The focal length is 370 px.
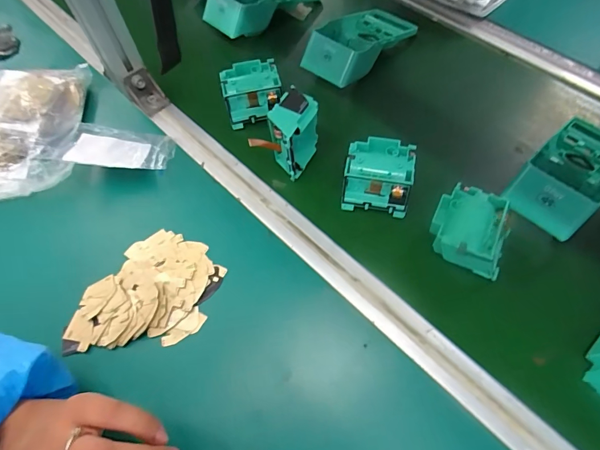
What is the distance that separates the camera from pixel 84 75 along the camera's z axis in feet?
1.760

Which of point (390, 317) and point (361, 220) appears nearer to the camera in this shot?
point (390, 317)

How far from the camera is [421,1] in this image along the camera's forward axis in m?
0.598

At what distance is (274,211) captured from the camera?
42.4 centimetres

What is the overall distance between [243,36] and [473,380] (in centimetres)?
54.5

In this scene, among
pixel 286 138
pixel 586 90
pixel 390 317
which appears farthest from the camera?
pixel 586 90

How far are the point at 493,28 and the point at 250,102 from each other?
1.273 ft

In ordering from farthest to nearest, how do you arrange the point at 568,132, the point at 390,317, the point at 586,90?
the point at 586,90 → the point at 568,132 → the point at 390,317

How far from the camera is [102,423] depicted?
20.7 centimetres

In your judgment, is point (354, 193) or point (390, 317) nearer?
point (390, 317)

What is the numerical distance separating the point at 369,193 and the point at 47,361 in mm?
329

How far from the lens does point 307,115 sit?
40.7 cm

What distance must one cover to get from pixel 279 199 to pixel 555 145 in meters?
0.331

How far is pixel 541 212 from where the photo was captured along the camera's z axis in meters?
0.368

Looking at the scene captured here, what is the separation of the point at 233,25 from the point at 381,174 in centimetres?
33.3

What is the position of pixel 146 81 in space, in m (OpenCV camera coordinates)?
(-0.204, -0.190, 0.514)

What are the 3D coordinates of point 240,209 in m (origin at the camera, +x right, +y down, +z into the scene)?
(-0.069, -0.017, 0.434)

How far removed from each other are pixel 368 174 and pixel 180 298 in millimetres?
234

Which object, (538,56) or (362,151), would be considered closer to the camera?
(362,151)

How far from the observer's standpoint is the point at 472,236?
1.147 ft

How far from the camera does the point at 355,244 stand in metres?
0.424

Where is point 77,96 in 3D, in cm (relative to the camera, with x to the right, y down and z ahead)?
(-29.3, -16.8, 51.0)

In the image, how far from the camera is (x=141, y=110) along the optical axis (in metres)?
0.515
